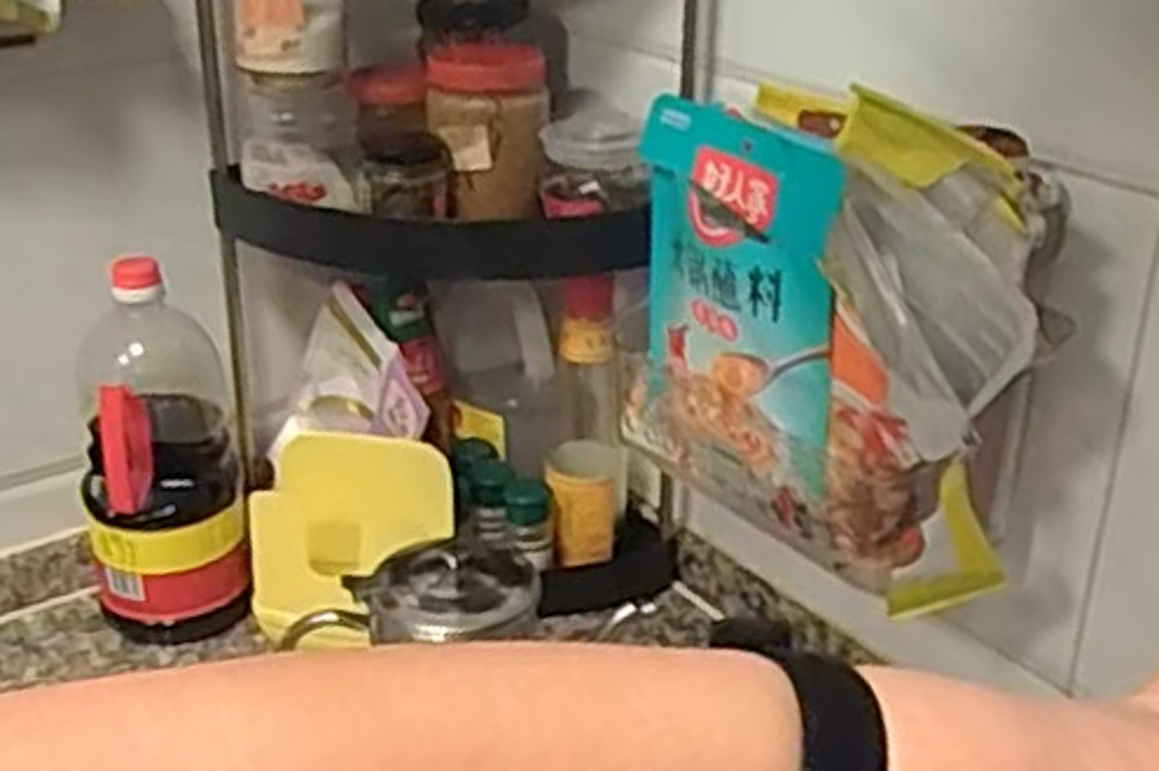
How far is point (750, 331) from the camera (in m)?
0.756
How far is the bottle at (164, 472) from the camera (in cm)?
98.8
